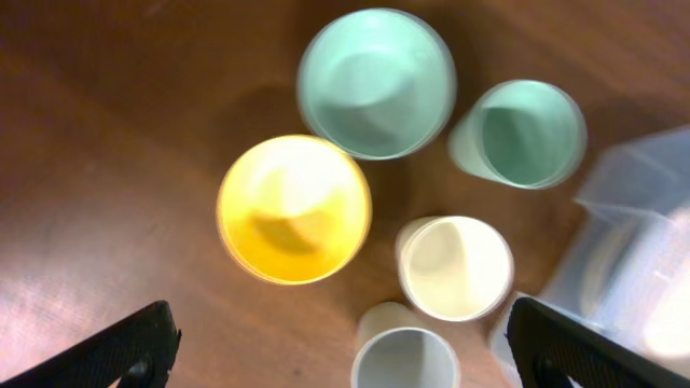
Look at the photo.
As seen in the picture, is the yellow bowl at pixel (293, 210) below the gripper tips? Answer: No.
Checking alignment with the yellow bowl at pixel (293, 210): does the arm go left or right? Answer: Left.
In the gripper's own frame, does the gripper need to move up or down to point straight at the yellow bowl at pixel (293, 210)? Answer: Down.
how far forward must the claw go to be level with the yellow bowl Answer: 21.8 centimetres.
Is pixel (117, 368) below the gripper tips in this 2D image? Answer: Yes.
